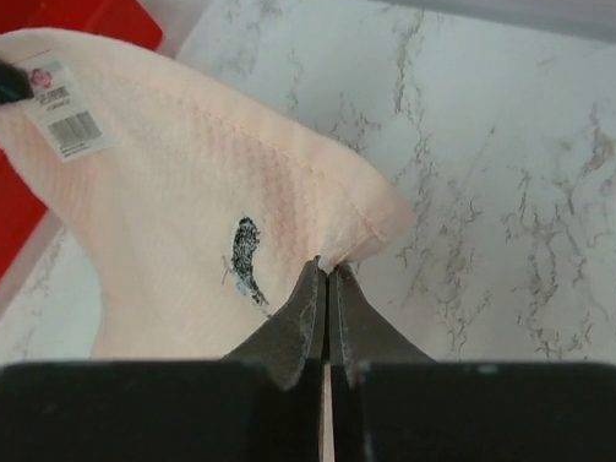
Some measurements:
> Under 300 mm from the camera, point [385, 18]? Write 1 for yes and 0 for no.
0
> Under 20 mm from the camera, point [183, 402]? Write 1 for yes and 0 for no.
0
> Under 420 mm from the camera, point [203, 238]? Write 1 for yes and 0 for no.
1
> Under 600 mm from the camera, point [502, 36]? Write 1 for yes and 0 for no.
1
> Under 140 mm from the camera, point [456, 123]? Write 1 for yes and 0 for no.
0
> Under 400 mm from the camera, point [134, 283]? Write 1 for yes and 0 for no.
1
